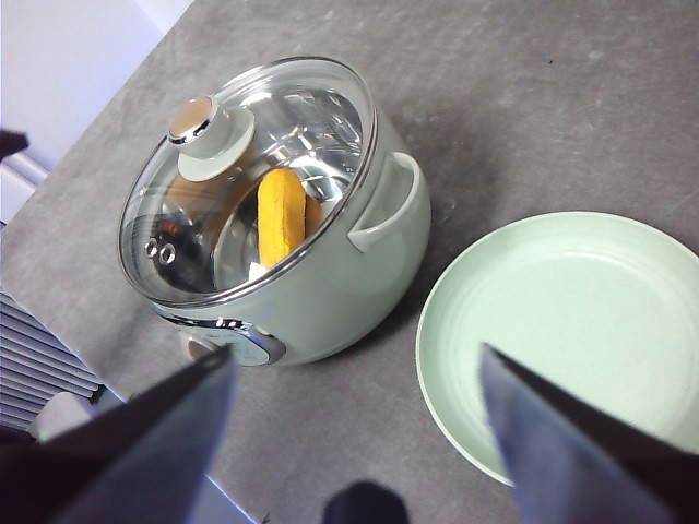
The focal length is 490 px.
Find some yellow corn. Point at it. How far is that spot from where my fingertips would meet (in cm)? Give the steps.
Where the fingertips would meet: pixel (357, 355), depth ≈ 13.4 cm
Yellow corn: pixel (280, 193), depth ≈ 43.6 cm
Ahead = object depth - fingertip depth = 43.6 - 13.4 = 30.2 cm
Right of the fingertips ≈ -6.9 cm
Down from the fingertips ≈ -8.5 cm
Straight-line distance = √(ahead² + right² + down²) = √(30.2² + (-6.9)² + (-8.5)²) = 32.1 cm
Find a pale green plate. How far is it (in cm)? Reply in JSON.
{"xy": [585, 295], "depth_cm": 35.5}
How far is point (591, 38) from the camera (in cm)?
48.2
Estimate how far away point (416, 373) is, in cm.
39.0
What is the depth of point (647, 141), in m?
0.400
